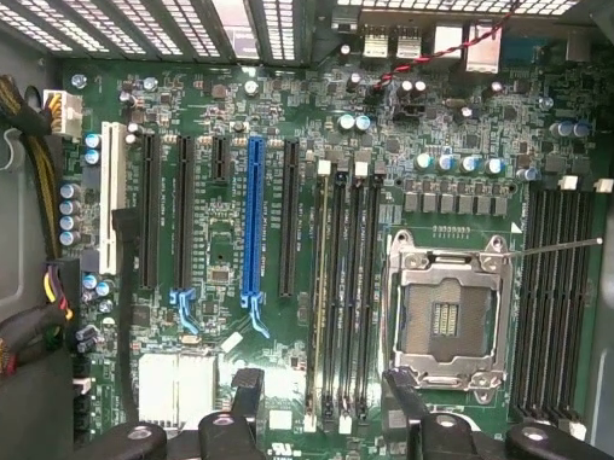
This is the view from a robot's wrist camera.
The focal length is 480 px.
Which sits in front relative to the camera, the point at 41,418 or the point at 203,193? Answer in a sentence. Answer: The closer one is the point at 41,418.
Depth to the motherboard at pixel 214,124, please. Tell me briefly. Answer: 27.8 cm from the camera.
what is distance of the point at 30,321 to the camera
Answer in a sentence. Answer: It's roughly 21.9 cm from the lens.
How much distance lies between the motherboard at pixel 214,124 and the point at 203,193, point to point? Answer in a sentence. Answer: I get 4.1 cm.
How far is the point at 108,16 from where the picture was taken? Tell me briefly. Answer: 20.8 cm, roughly.
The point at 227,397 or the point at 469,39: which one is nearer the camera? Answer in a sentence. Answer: That would be the point at 469,39.
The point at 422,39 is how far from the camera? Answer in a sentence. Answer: That's 26.5 cm.
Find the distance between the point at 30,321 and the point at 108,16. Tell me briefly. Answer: Just about 14.5 cm.
